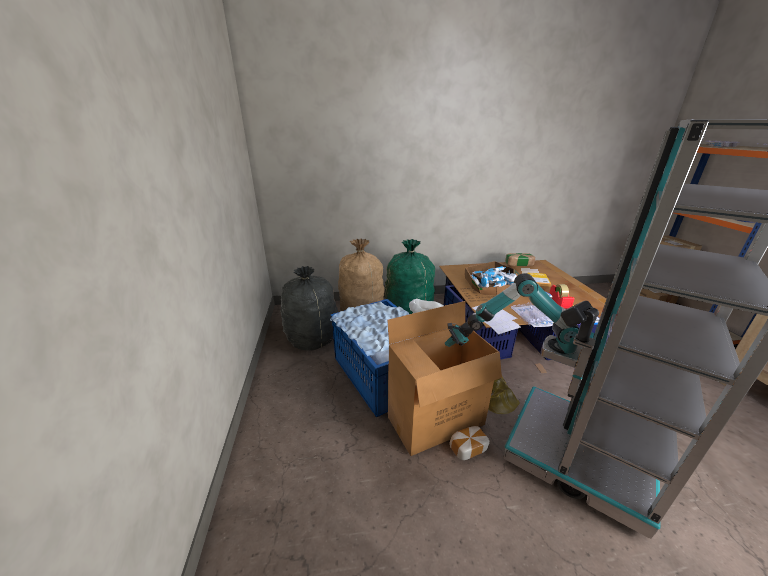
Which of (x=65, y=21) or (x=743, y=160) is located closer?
(x=65, y=21)

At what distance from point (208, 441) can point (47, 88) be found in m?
1.449

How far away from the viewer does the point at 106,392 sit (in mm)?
926

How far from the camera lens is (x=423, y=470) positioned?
1.743 m

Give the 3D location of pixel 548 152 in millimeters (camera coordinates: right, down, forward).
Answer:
(1524, -1256, 3039)

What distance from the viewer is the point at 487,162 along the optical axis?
118.01 inches

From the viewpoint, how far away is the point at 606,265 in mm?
3712

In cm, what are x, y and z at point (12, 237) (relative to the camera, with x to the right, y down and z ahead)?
(-77.6, -10.5, 68.5)

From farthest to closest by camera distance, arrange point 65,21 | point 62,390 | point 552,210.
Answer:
1. point 552,210
2. point 65,21
3. point 62,390

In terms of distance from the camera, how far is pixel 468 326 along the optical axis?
5.603 feet

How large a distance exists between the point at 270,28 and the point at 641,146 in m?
3.415

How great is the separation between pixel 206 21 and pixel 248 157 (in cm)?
91.3

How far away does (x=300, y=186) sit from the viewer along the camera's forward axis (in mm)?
2851

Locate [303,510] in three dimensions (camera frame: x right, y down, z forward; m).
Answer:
(-0.383, 1.059, 1.561)

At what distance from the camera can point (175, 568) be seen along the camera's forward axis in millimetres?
1220

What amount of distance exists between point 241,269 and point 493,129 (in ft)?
7.873

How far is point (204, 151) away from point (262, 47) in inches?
47.29

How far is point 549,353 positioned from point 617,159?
257.5cm

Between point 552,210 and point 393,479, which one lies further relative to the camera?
point 552,210

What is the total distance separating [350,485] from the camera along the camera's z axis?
5.475 ft

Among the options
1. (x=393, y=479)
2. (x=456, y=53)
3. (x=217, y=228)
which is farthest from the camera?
(x=456, y=53)

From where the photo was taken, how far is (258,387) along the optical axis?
228.1cm
